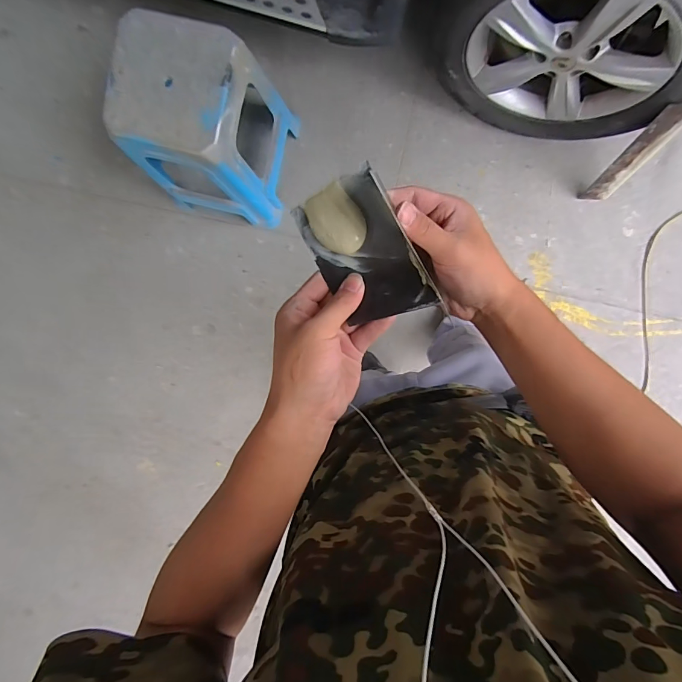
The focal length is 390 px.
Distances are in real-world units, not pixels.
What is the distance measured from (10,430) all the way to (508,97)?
219.9 centimetres

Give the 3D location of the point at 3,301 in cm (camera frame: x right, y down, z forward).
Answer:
(-118.7, -13.7, 135.8)

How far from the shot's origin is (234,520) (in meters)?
0.308

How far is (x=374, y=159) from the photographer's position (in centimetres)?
140.0

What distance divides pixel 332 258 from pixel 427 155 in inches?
46.21

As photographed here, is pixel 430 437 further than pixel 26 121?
No

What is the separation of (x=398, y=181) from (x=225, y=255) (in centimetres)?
66.2

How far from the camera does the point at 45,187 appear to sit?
142.6 centimetres

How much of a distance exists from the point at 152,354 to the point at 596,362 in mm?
1386

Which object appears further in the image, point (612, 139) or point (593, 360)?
point (612, 139)

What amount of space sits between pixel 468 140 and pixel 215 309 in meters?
0.992

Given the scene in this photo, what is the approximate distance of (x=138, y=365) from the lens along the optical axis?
1.395 m

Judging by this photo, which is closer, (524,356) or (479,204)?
(524,356)

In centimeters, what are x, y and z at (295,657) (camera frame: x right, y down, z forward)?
(-2.5, 17.2, 20.5)

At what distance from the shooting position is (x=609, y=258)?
1.263m

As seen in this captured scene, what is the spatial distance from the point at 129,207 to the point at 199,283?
34.9 cm

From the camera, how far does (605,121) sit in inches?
42.79

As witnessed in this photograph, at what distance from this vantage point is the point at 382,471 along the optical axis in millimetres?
357

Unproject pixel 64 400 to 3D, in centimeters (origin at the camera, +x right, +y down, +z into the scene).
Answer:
(-107.0, 23.1, 148.0)

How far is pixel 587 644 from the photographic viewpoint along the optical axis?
17.9 cm

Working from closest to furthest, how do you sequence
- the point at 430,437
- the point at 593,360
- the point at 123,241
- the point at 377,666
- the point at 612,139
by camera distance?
the point at 377,666 < the point at 593,360 < the point at 430,437 < the point at 612,139 < the point at 123,241

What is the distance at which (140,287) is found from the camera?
4.461 ft

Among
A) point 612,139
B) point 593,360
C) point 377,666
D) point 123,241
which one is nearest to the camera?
point 377,666
